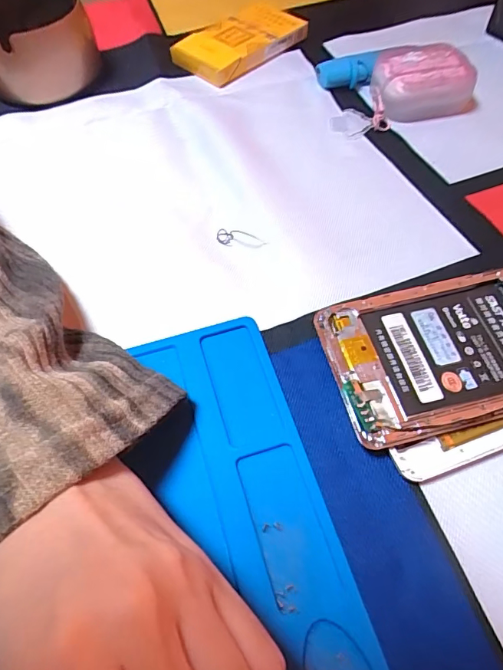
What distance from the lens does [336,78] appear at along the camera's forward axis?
0.337 m

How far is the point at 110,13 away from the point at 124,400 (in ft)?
1.369

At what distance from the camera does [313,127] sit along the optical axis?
0.318 m

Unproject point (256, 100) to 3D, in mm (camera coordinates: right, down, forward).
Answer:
(4, -173, 337)

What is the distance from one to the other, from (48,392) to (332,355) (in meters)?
0.120

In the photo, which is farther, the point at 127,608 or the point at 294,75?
the point at 294,75

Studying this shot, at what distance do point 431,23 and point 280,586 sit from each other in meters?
0.444

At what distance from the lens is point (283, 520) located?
0.183 metres

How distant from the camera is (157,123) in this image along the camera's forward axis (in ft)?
1.119

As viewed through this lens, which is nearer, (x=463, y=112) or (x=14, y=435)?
(x=14, y=435)

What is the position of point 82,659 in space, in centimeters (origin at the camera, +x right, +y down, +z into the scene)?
(-3.6, 7.0, 9.9)

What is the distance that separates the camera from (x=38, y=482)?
14.6 cm

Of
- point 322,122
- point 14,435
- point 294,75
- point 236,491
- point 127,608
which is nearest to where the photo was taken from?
point 127,608

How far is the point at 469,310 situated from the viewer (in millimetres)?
221

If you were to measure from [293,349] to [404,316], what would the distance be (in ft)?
0.184

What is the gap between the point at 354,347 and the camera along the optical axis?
0.211 metres

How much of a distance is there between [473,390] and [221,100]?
0.269 meters

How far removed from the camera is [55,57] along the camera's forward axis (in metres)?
0.375

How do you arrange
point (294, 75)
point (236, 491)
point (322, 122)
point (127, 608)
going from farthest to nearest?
point (294, 75), point (322, 122), point (236, 491), point (127, 608)

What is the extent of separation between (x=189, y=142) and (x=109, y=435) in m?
0.232

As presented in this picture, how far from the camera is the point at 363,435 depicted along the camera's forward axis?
0.192 m

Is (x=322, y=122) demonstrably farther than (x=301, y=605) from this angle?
Yes

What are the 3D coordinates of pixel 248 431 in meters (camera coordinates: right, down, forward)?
(-0.001, 0.043, 0.202)
